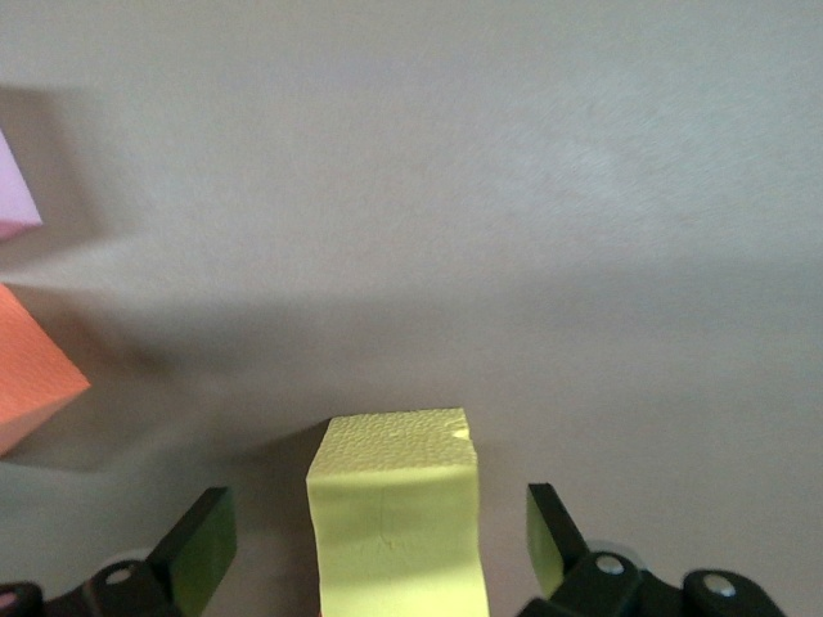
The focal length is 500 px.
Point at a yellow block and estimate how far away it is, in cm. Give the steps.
Location: (392, 476)
Edge pixels: (314, 524), (477, 511)
Span in the image = sqrt((477 - 314)^2 + (524 - 511)^2) = 164 px
Actual span ≈ 5.5 cm
Depth = focal length * actual span / span in the image = 500 * 5.5 / 164 = 16.8 cm
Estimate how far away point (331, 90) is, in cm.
20.6
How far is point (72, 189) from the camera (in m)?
0.21
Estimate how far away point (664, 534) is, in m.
0.23
